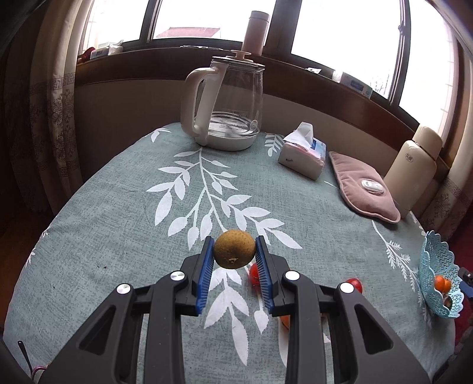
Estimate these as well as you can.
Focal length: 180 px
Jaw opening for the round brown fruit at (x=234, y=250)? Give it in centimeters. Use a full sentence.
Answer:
Measured across, the round brown fruit at (x=234, y=250) comes to 2.6 cm.
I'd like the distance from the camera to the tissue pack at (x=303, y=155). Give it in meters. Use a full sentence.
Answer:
The depth of the tissue pack at (x=303, y=155) is 0.329 m.
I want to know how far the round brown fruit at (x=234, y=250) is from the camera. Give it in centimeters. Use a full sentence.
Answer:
The round brown fruit at (x=234, y=250) appears at a camera distance of 10.5 cm.
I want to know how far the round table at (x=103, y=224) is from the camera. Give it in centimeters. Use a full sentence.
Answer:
In camera coordinates, the round table at (x=103, y=224) has a depth of 16.4 cm.
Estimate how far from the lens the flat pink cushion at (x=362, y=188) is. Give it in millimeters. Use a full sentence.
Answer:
The depth of the flat pink cushion at (x=362, y=188) is 311 mm.
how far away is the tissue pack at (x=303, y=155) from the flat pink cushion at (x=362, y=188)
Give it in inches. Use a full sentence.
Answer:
Between the flat pink cushion at (x=362, y=188) and the tissue pack at (x=303, y=155), the distance is 5.8 in.
